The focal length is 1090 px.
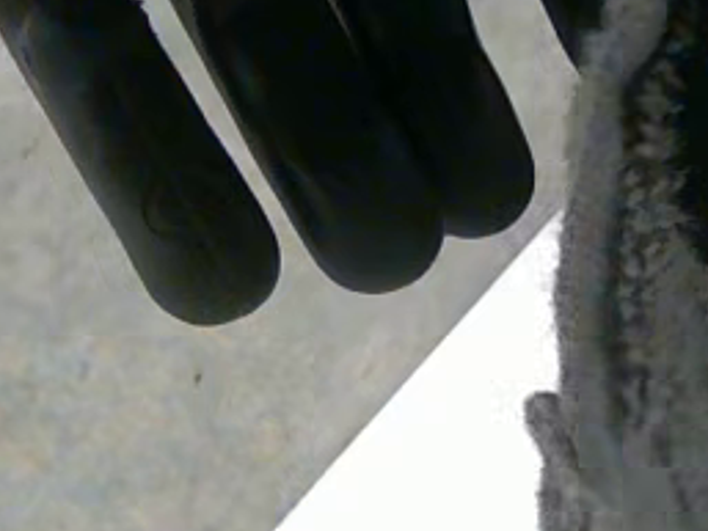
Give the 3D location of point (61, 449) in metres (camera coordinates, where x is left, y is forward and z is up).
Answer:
(0.171, 0.664, -0.110)

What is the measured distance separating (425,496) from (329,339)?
0.189m

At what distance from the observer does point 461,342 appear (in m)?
0.666

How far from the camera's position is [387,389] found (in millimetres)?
702

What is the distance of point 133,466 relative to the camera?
2.206ft

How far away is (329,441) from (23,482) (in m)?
0.182

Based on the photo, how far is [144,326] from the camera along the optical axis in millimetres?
672

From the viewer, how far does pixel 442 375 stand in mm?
648

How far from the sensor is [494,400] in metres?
0.546

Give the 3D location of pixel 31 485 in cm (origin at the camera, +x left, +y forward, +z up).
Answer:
(18.8, 66.1, -13.1)

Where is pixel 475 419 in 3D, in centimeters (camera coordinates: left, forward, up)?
(-6.3, 54.7, -7.9)

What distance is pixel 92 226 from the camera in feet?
2.185

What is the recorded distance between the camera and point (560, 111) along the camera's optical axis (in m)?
0.719

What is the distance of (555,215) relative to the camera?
711 millimetres
